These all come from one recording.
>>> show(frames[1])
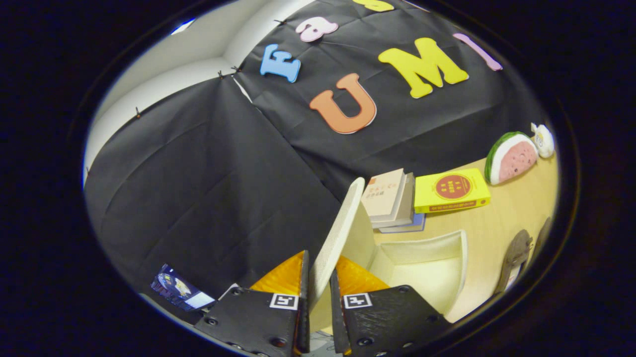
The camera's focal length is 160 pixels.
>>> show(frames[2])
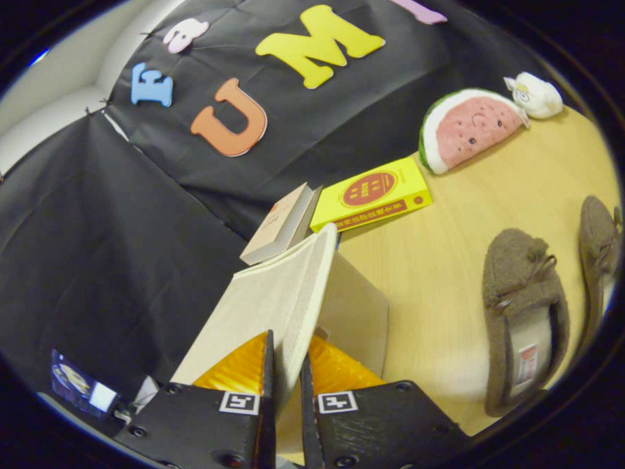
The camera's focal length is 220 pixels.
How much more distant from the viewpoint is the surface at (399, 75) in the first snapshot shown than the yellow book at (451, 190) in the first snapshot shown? The gap is 10.5 cm.
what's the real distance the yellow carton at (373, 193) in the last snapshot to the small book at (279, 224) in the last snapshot Straight line: 23.6 cm.
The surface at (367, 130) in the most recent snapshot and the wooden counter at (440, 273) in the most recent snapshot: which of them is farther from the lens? The surface at (367, 130) in the most recent snapshot is more distant.
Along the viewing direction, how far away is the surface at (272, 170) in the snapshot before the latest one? About 85.8 cm.
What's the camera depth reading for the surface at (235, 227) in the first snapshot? The depth is 68.7 cm.
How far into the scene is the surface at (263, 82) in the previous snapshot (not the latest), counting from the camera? Somewhere near 84.0 cm.
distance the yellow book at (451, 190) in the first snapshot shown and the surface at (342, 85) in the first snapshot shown That's roughly 72.9 cm.
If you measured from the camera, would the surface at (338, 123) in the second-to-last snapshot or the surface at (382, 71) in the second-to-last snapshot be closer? I'd say the surface at (382, 71) in the second-to-last snapshot.
